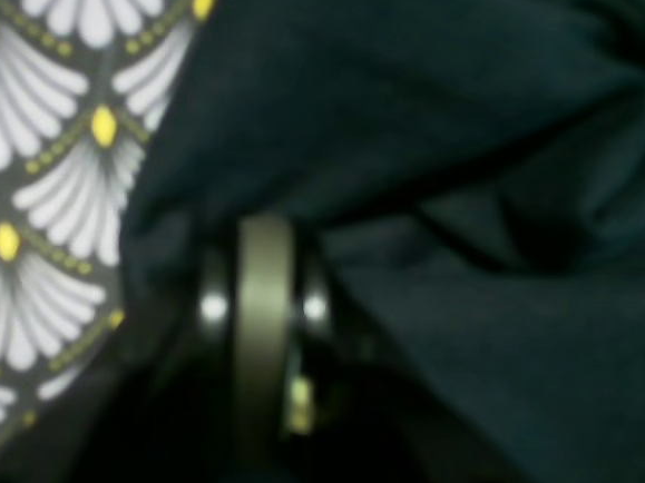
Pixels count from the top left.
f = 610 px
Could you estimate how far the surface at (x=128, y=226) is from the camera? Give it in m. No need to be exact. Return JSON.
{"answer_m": 0.11}
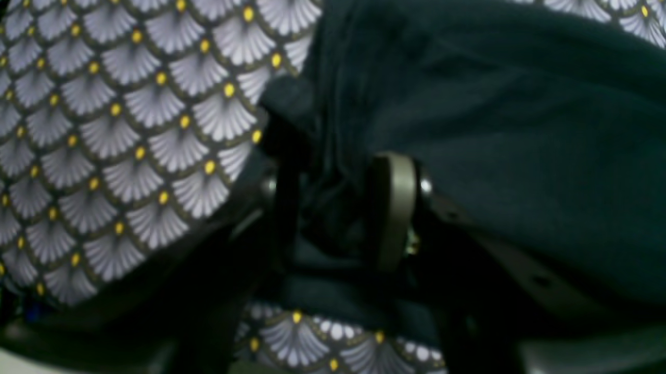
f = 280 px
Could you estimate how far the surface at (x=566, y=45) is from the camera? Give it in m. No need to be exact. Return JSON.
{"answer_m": 0.12}
